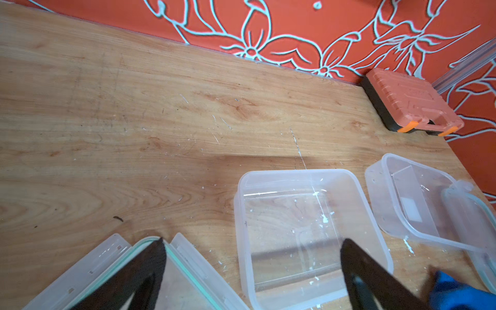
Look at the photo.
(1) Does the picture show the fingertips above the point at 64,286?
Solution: Yes.
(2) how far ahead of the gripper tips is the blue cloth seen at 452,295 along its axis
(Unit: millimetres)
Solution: Approximately 76 mm.
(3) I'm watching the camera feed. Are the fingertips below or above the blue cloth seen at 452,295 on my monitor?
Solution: Above.
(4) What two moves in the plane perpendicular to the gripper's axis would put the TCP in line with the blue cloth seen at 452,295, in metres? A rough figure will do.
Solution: 0.30 m to the right, 0.21 m down.
